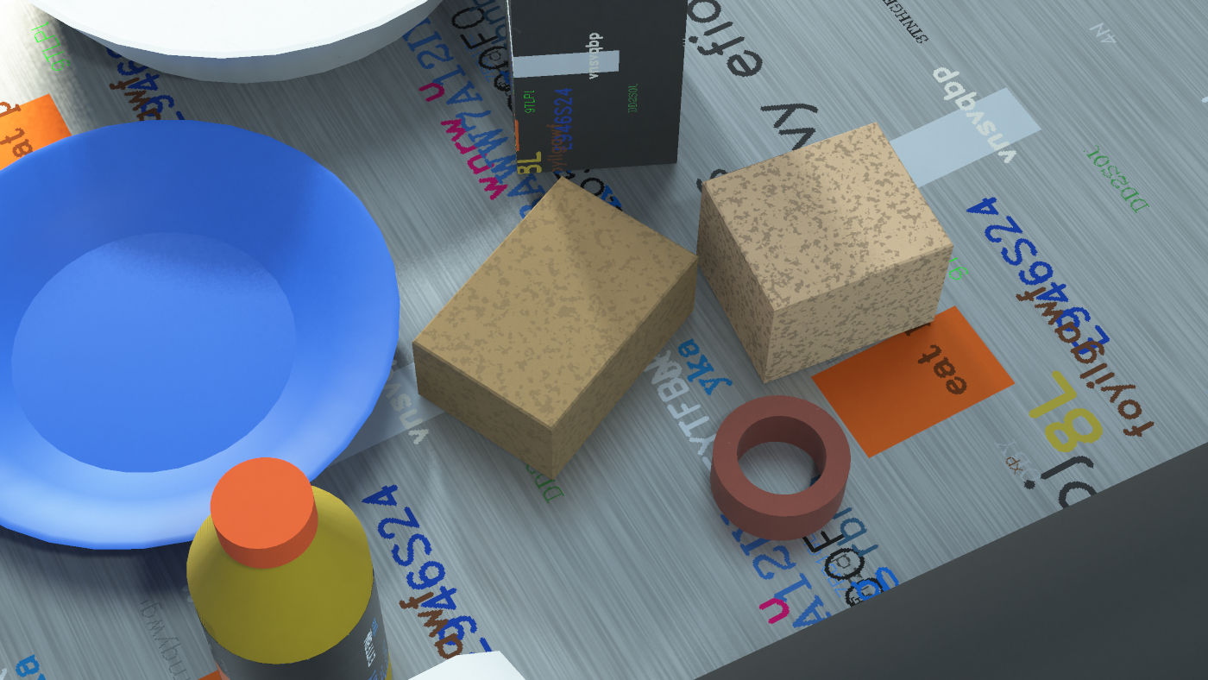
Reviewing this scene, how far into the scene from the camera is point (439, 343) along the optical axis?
75.0cm

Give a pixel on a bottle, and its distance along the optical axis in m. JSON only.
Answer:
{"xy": [286, 581], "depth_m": 0.621}

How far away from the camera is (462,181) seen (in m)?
0.835

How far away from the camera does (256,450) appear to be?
0.760 metres

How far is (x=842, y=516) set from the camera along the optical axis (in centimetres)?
75.8

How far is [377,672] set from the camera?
692 mm

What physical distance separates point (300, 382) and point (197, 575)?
15.2cm

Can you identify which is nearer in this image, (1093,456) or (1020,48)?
(1093,456)

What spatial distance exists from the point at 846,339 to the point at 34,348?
0.303 m

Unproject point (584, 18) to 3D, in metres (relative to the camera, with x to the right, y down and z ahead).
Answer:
(-0.007, -0.116, 0.760)

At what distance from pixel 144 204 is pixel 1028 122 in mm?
354

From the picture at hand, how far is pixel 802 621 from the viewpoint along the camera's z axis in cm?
73.6

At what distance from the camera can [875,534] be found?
0.754 meters

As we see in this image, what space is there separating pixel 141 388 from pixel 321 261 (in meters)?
0.083

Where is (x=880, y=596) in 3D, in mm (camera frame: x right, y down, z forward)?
(50, 47, 382)

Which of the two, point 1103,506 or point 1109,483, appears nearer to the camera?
point 1103,506

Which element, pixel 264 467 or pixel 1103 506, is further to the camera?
pixel 264 467

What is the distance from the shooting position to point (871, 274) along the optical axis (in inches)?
29.58
